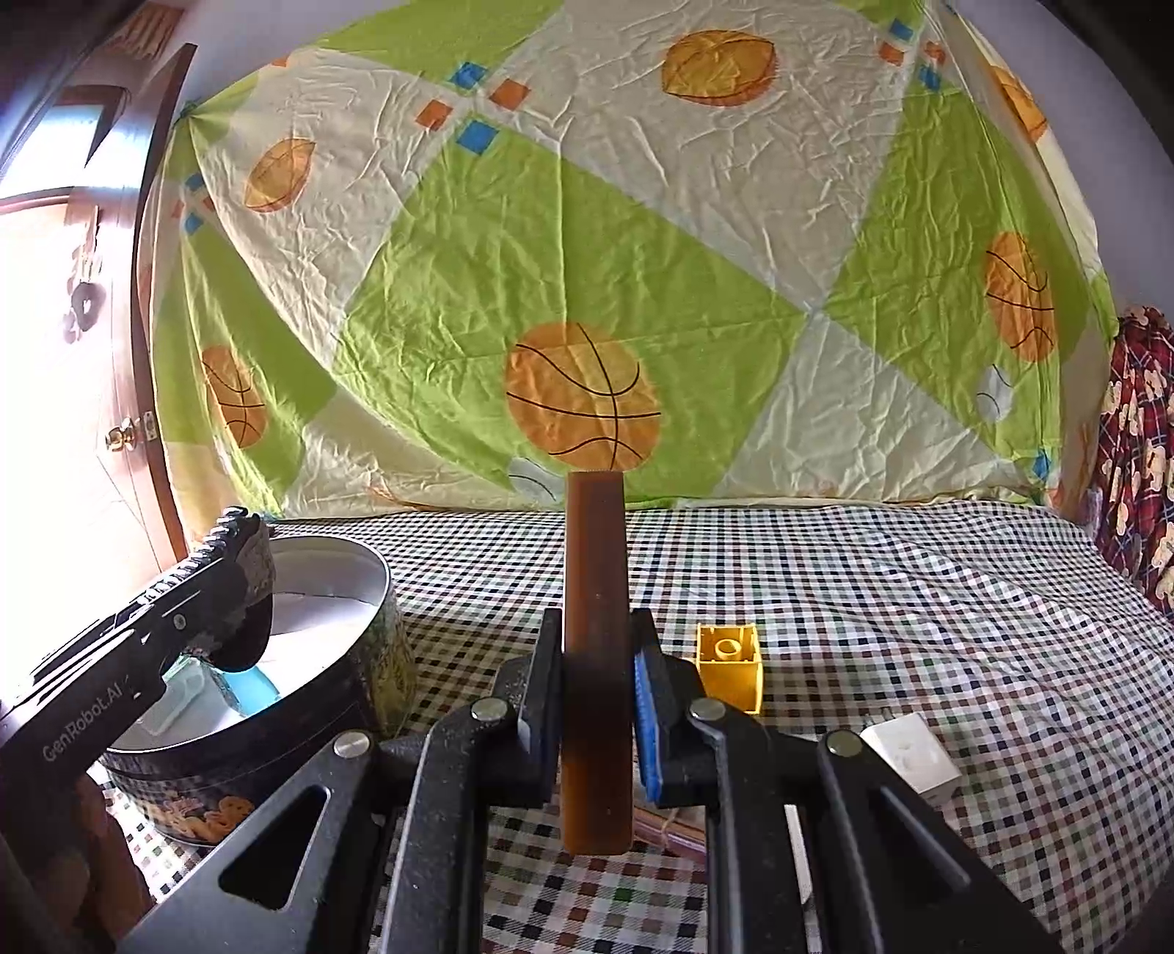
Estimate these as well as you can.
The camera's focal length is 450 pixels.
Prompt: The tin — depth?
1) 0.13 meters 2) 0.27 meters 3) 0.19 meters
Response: 3

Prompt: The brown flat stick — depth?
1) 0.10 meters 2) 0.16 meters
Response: 1

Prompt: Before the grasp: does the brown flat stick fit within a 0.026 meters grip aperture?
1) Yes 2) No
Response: 1

